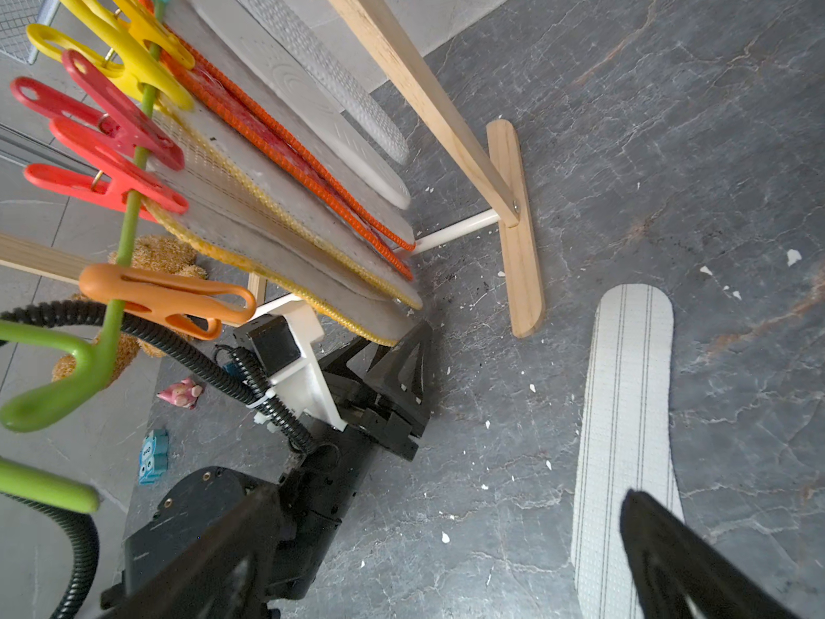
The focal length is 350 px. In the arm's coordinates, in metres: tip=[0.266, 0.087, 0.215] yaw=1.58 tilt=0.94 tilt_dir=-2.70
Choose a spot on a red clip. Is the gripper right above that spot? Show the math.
Red clip: pixel (122, 180)
Where the gripper would land: (595, 470)
Error right in the picture ≈ -0.129 m
Error up in the picture ≈ 0.110 m
Picture right, in the arm's axes = (cos(yaw), sin(yaw)) = (cos(1.58), sin(1.58)) = (-0.009, 1.000)
Picture up, in the arm's axes = (-sin(yaw), cos(yaw)) = (-1.000, -0.009)
Move = error right × picture right + error up × picture up = -0.129 × (-0.009, 1.000) + 0.110 × (-1.000, -0.009) = (-0.109, -0.130) m
New position = tip + move = (0.266, 0.087) + (-0.109, -0.130) = (0.157, -0.043) m
Distance to move = √((-0.109)² + (-0.130)²) = 0.170 m
Lined up (within 0.02 m)? 0.170 ≥ 0.02, so no
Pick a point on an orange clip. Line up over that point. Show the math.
Orange clip: pixel (160, 296)
Where the gripper would land: (595, 470)
Error right in the picture ≈ -0.114 m
Error up in the picture ≈ 0.066 m
Picture right, in the arm's axes = (cos(yaw), sin(yaw)) = (cos(1.58), sin(1.58)) = (-0.009, 1.000)
Picture up, in the arm's axes = (-sin(yaw), cos(yaw)) = (-1.000, -0.009)
Move = error right × picture right + error up × picture up = -0.114 × (-0.009, 1.000) + 0.066 × (-1.000, -0.009) = (-0.065, -0.115) m
New position = tip + move = (0.266, 0.087) + (-0.065, -0.115) = (0.201, -0.028) m
Distance to move = √((-0.065)² + (-0.115)²) = 0.132 m
Lined up before moving (within 0.02 m)? 0.132 ≥ 0.02, so no
